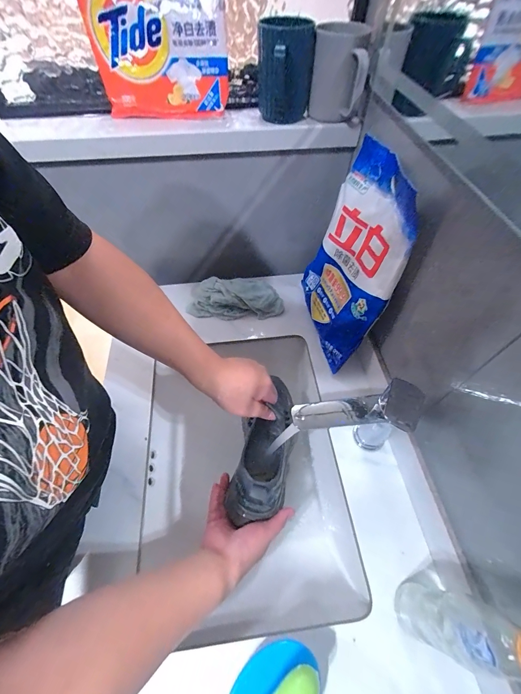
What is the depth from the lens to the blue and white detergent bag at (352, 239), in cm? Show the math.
Edges: (368, 135), (333, 373)
Physical span parallel to the image plane ≈ 40.9 cm
Apparent span = √((368 − 333)² + (373 − 135)²) = 241 px
Focal length ≈ 300 px
Distance from the camera = focal length × physical span / apparent span = 300 × 40.9 / 241 = 50.9 cm
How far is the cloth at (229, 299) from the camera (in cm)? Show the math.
Edges: (188, 304), (284, 307)
Physical span parallel to the image plane ≈ 21.0 cm
Apparent span = √((284 − 188)² + (307 − 304)²) = 96 px
Distance from the camera = focal length × physical span / apparent span = 300 × 21.0 / 96 = 65.6 cm
